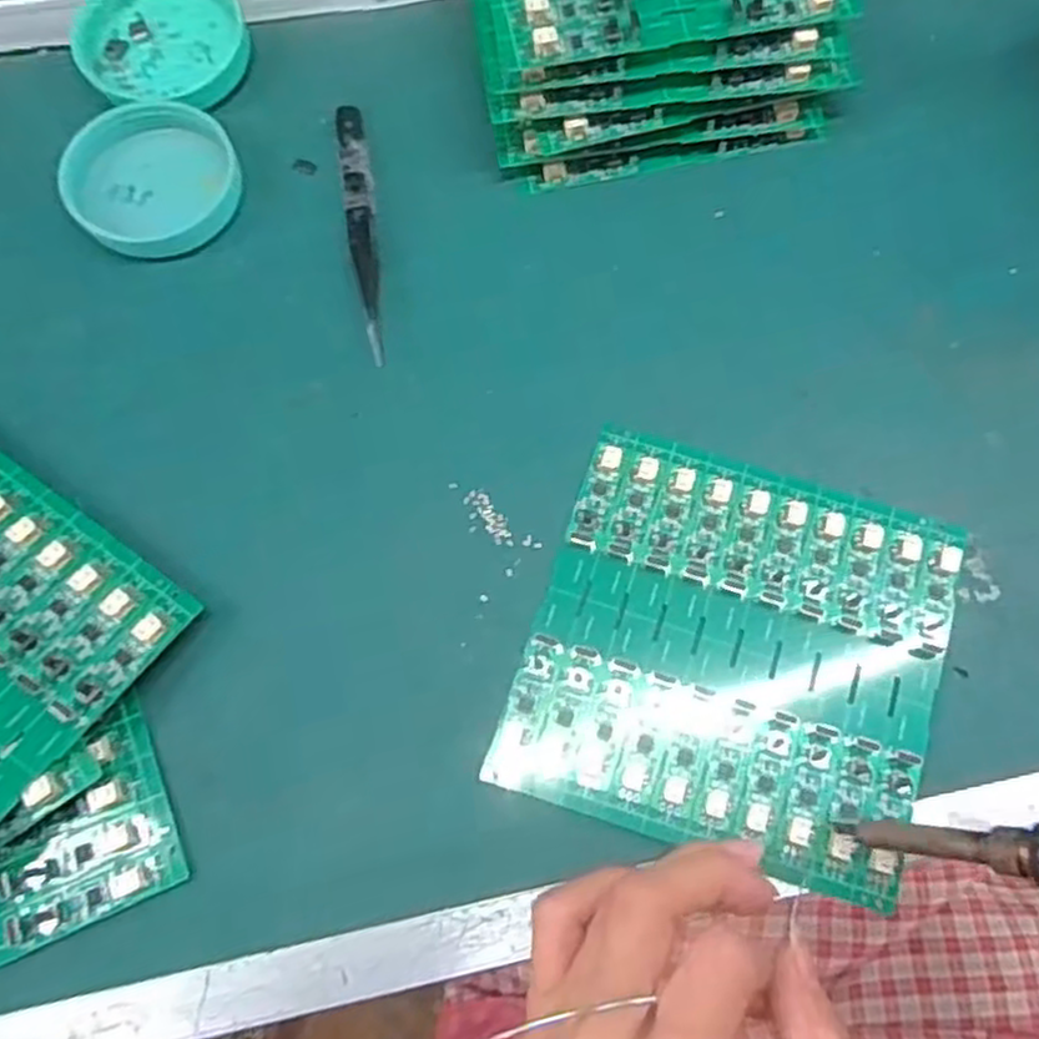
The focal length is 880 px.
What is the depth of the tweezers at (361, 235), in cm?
35.0
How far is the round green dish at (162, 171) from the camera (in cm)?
35.1
